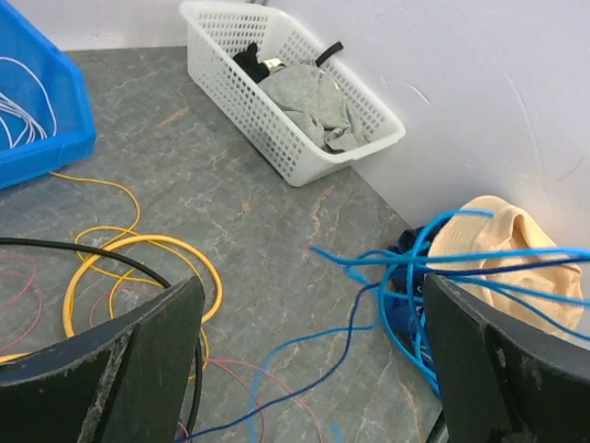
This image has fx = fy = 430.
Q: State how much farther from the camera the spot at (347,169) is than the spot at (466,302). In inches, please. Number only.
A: 26.2
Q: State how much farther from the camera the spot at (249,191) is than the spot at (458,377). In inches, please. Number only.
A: 20.0
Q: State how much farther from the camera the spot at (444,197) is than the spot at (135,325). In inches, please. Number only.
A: 25.5
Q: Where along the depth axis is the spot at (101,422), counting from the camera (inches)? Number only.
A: 3.2
